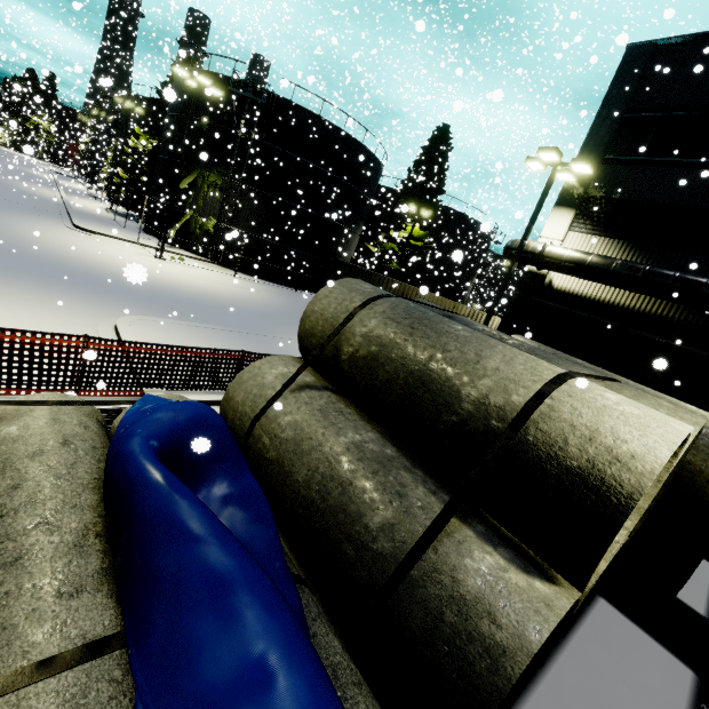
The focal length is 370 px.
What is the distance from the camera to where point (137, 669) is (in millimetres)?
1807

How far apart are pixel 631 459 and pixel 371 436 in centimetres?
289

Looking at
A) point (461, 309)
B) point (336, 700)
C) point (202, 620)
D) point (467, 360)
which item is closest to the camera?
point (336, 700)

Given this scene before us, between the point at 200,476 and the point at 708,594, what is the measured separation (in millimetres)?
11190

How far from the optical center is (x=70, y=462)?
9.74 feet

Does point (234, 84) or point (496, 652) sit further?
point (234, 84)

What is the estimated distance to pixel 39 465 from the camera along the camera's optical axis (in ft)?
9.31

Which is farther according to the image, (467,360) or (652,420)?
(467,360)

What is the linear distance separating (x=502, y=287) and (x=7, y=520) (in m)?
15.4

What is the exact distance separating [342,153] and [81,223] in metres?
18.2

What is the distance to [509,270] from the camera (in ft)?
48.3

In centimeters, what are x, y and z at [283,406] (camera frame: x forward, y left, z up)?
(568, 110, -80)

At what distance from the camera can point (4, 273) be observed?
1155cm

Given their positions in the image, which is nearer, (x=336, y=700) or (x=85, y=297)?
(x=336, y=700)

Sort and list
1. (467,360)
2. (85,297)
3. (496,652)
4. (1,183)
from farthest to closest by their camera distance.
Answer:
(1,183) → (85,297) → (467,360) → (496,652)

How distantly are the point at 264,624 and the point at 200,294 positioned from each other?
17.9 m

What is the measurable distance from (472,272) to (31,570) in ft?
149

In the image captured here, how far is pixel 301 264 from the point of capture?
2924 centimetres

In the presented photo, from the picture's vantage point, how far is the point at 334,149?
26894mm

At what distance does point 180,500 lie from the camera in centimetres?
227

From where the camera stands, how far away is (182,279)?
19.4 m

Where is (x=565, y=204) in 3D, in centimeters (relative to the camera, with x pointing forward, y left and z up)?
(1507, -878, 626)

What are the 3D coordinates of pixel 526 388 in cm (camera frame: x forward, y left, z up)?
(410, -194, -38)
